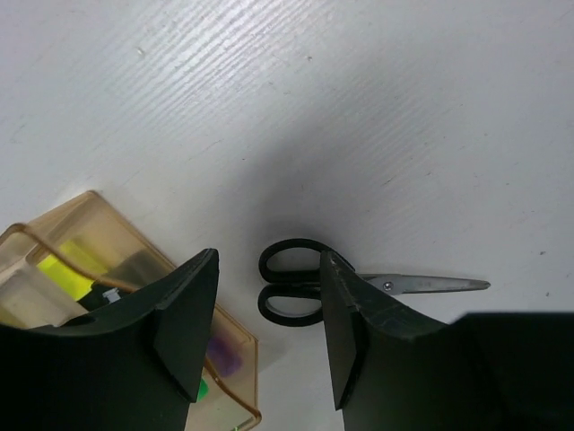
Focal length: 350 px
Hey, which is nearer the camera, point (140, 335) or point (421, 135)?
Options: point (421, 135) | point (140, 335)
point (140, 335)
depth from camera for point (287, 95)
Options: 7.6 inches | 3.9 inches
7.6 inches
Estimate how far from the lens point (146, 297) is.
Options: 0.6 inches | 3.7 inches | 1.1 inches | 2.0 inches
3.7 inches
Point (510, 30) nearer to the lens than point (421, 233)?
Options: Yes | No
Yes
Based on this photo, what's the distance between point (287, 95) and point (54, 142)?
Options: 11.8 inches | 2.4 inches | 5.4 inches
5.4 inches
For the log: distance between point (421, 135) and point (146, 297)?
Options: 6.9 inches | 4.3 inches
6.9 inches
Compute the depth of point (54, 142) in camera coordinates.
Options: 7.9 inches | 14.7 inches
7.9 inches
Give an estimate of the distance between point (421, 233) and point (510, 30).
Options: 4.8 inches | 2.6 inches
4.8 inches
